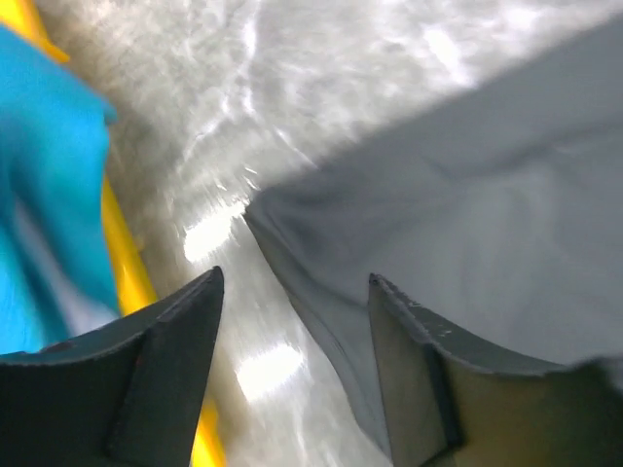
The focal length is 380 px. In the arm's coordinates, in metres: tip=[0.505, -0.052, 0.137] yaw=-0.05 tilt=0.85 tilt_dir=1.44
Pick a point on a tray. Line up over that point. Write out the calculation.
Tray: at (130, 261)
Spot straight below the gripper: (286, 254)
Offset right in the image ≈ -0.087 m
Offset up in the image ≈ 0.000 m
Image right, in the arm's axes = (cos(yaw), sin(yaw)) = (cos(-0.05), sin(-0.05)) = (0.999, -0.050)
Image up, in the arm's axes = (-sin(yaw), cos(yaw)) = (0.050, 0.999)
Move = offset right × image right + offset up × image up = -0.087 × (0.999, -0.050) + 0.000 × (0.050, 0.999) = (-0.087, 0.004) m
Goal = tip + move = (0.505, -0.052) + (-0.087, 0.004) = (0.418, -0.048) m
Distance to move = √((-0.087)² + 0.004²) = 0.087 m
Lined up before the move (within 0.02 m)? 0.087 ≥ 0.02, so no
